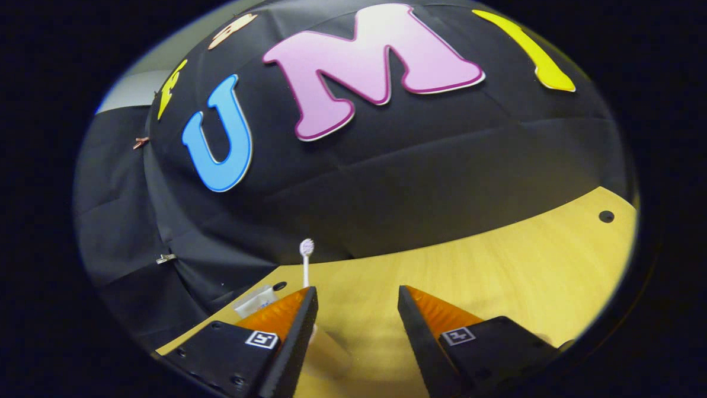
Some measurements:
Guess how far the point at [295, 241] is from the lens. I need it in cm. That's 50.1 cm.
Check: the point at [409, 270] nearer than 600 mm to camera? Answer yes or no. Yes
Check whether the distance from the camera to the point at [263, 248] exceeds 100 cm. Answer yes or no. No
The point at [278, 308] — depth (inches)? 3.9 in from the camera.
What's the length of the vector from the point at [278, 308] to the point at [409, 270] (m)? Somewhere around 0.295 m.
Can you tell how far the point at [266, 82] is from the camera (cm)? Somewhere near 29.1 cm.
